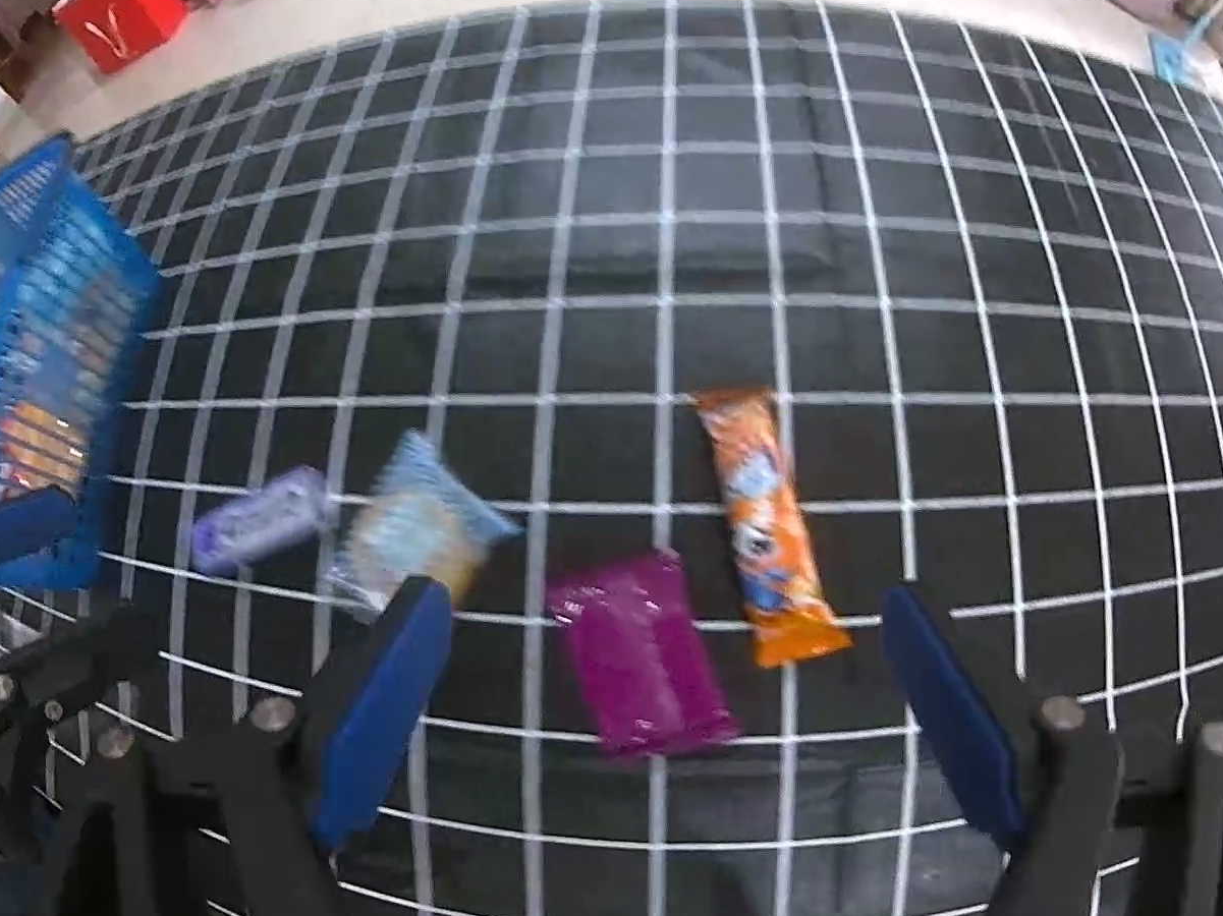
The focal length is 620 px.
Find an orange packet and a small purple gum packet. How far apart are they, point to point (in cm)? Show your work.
Orange packet: at (795, 626), depth ~ 22.2 cm
Small purple gum packet: at (649, 686), depth ~ 22.6 cm
Offset across the image ~ 6.1 cm
Depth offset = 22.6 - 22.2 = 0.4 cm
Straight-line distance = sqrt(offset across the image**2 + depth offset**2) = sqrt(6.1**2 + 0.4**2) = 6.1 cm
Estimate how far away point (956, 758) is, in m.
0.07
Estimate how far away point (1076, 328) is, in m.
0.27
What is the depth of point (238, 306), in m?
0.29
